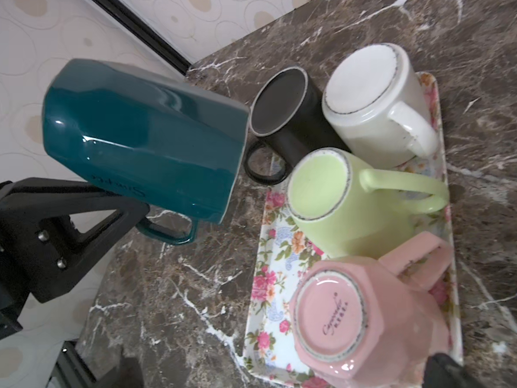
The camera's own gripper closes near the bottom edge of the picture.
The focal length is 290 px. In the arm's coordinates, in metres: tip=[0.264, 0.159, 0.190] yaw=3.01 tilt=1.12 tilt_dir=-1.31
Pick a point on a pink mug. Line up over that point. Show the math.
Pink mug: pixel (368, 320)
Spot straight below the gripper: (385, 377)
Gap right in the image ~ 0.003 m
Gap up in the image ~ 0.024 m
Image right, in the arm's axes = (cos(yaw), sin(yaw)) = (cos(3.01), sin(3.01)) = (-0.991, 0.131)
Image up, in the arm's axes = (-sin(yaw), cos(yaw)) = (-0.131, -0.991)
Move = gap right * image right + gap up * image up = 0.003 * (-0.991, 0.131) + 0.024 * (-0.131, -0.991) = (-0.006, -0.023) m
New position = tip + move = (0.264, 0.159) + (-0.006, -0.023) = (0.258, 0.136) m
Length of the move = sqrt((-0.006)**2 + (-0.023)**2) = 0.024 m
Lined up already (within 0.02 m)? 0.024 >= 0.02, so no
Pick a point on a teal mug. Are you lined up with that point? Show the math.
Teal mug: pixel (149, 136)
Spot straight below the gripper: (385, 377)
Gap right in the image ~ -0.072 m
Gap up in the image ~ 0.109 m
Image right, in the arm's axes = (cos(yaw), sin(yaw)) = (cos(3.01), sin(3.01)) = (-0.991, 0.131)
Image up, in the arm's axes = (-sin(yaw), cos(yaw)) = (-0.131, -0.991)
Move = gap right * image right + gap up * image up = -0.072 * (-0.991, 0.131) + 0.109 * (-0.131, -0.991) = (0.057, -0.117) m
New position = tip + move = (0.264, 0.159) + (0.057, -0.117) = (0.321, 0.042) m
Length of the move = sqrt(0.057**2 + (-0.117)**2) = 0.130 m
Lined up (within 0.02 m)? 0.130 >= 0.02, so no
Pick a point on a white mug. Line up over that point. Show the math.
White mug: pixel (374, 103)
Spot straight below the gripper: (385, 377)
Gap right in the image ~ 0.019 m (as if seen from straight overhead; perspective puts the point's pixel left of the landing spot)
Gap up in the image ~ 0.183 m
Image right, in the arm's axes = (cos(yaw), sin(yaw)) = (cos(3.01), sin(3.01)) = (-0.991, 0.131)
Image up, in the arm's axes = (-sin(yaw), cos(yaw)) = (-0.131, -0.991)
Move = gap right * image right + gap up * image up = 0.019 * (-0.991, 0.131) + 0.183 * (-0.131, -0.991) = (-0.043, -0.179) m
New position = tip + move = (0.264, 0.159) + (-0.043, -0.179) = (0.221, -0.020) m
Length of the move = sqrt((-0.043)**2 + (-0.179)**2) = 0.184 m
Lined up already (within 0.02 m)? 0.184 >= 0.02, so no
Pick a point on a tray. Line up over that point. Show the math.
Tray: pixel (287, 253)
Spot straight below the gripper: (385, 377)
Gap right in the image ~ -0.133 m
Gap up in the image ~ 0.122 m
Image right, in the arm's axes = (cos(yaw), sin(yaw)) = (cos(3.01), sin(3.01)) = (-0.991, 0.131)
Image up, in the arm's axes = (-sin(yaw), cos(yaw)) = (-0.131, -0.991)
Move = gap right * image right + gap up * image up = -0.133 * (-0.991, 0.131) + 0.122 * (-0.131, -0.991) = (0.116, -0.138) m
New position = tip + move = (0.264, 0.159) + (0.116, -0.138) = (0.380, 0.021) m
Length of the move = sqrt(0.116**2 + (-0.138)**2) = 0.180 m
Lined up already (within 0.02 m)? 0.180 >= 0.02, so no
